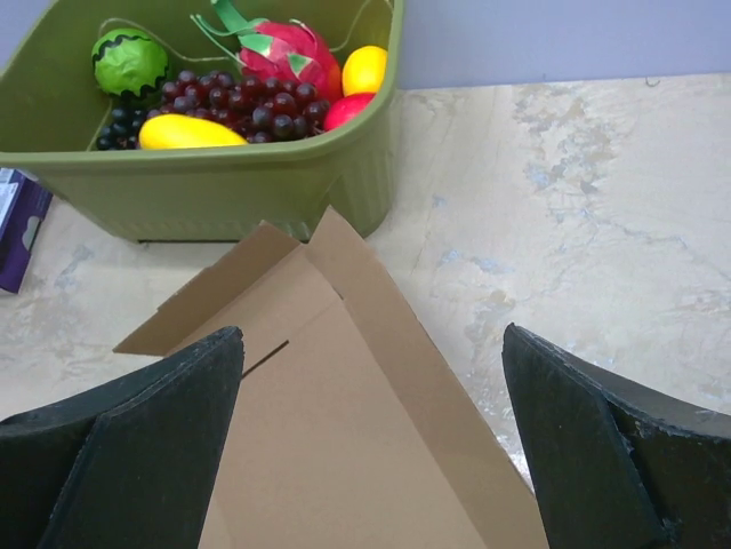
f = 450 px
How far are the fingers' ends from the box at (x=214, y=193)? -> 29.1 centimeters
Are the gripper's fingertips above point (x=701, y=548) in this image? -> yes
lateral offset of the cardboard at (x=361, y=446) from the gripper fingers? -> 0.9 centimeters left
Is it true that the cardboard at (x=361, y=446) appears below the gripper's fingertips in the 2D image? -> yes
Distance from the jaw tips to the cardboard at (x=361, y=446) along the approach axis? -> 3.9 centimeters
